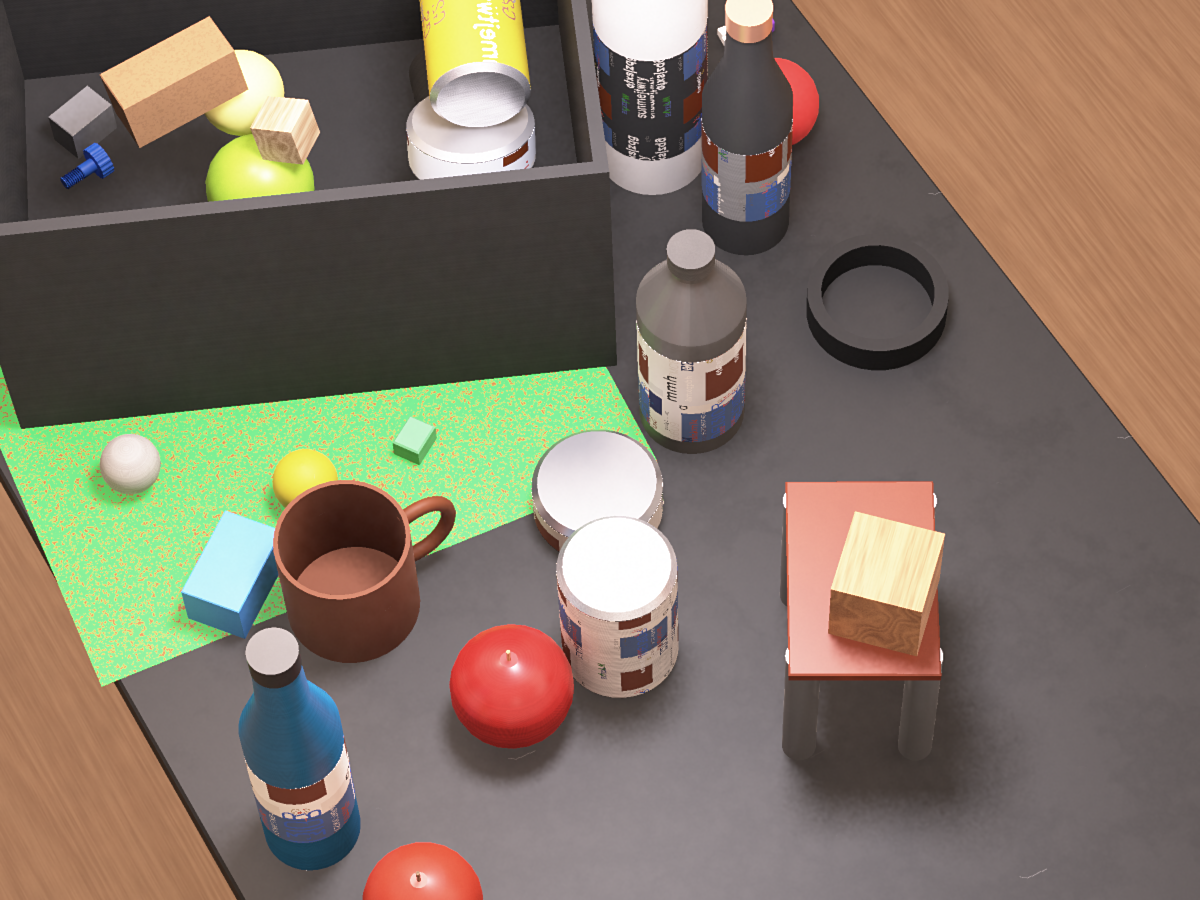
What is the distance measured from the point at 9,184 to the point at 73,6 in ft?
0.511

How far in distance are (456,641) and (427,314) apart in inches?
8.39

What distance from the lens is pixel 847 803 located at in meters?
2.118

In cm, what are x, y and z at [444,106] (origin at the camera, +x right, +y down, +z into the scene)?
(-10.1, -22.4, 222.3)

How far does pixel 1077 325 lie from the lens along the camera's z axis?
3.415 m

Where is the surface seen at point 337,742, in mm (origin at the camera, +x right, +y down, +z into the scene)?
(-154, 171, 1999)

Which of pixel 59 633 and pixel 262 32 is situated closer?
pixel 262 32

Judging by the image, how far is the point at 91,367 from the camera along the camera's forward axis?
2223mm

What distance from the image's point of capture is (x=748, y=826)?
211.1 cm

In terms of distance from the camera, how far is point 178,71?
2.198 meters

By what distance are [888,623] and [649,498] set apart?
0.789 ft

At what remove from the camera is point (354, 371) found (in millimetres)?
2261

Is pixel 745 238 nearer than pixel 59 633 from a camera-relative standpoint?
Yes

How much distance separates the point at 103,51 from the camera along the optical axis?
7.900 feet

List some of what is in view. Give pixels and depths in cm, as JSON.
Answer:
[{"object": "block", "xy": [82, 121], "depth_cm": 237.0}]

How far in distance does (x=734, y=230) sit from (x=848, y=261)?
0.263 ft

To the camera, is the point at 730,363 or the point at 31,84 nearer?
the point at 730,363

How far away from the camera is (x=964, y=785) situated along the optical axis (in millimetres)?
2122
